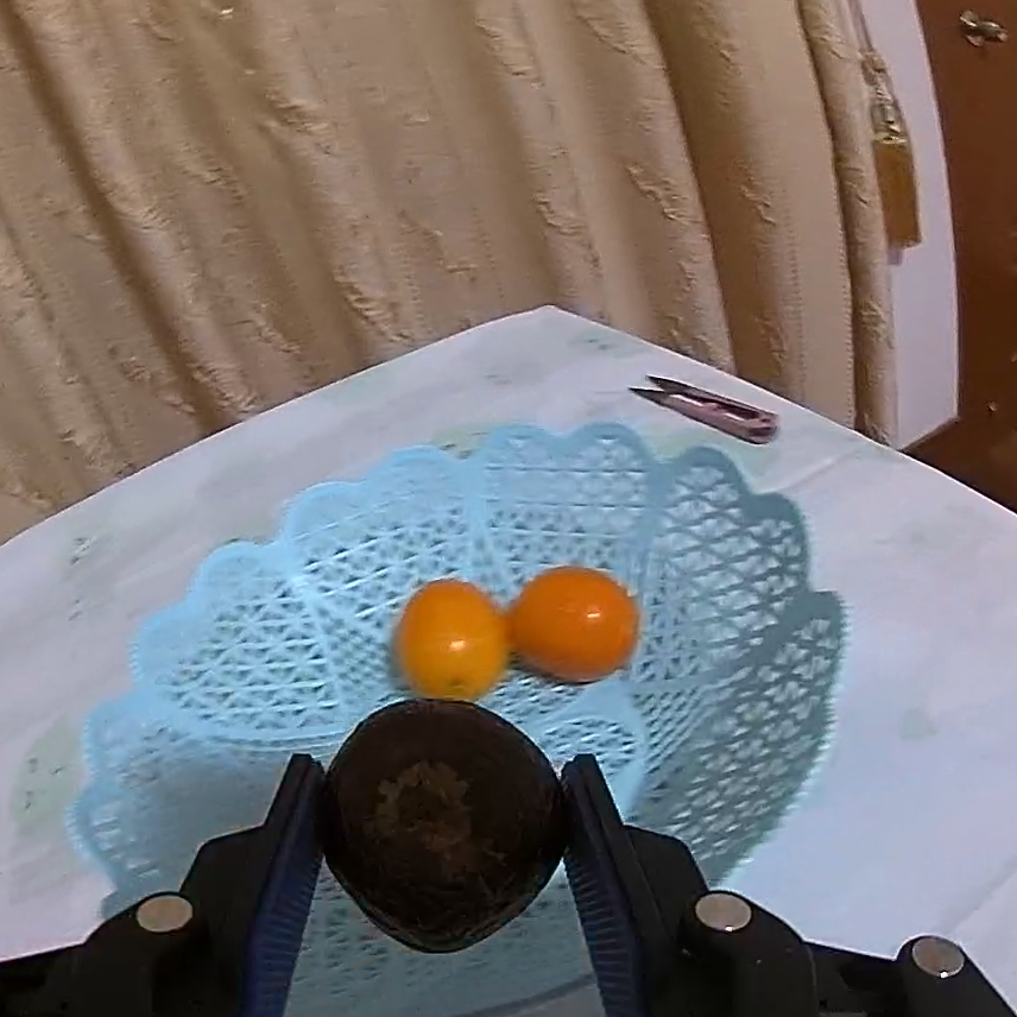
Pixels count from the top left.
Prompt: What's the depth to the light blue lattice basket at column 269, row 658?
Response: approx. 26.1 centimeters

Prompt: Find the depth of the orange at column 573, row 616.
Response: approx. 21.2 centimeters

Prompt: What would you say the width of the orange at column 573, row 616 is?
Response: approx. 4.0 centimeters

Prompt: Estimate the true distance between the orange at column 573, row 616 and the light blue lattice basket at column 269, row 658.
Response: approx. 11.4 centimeters

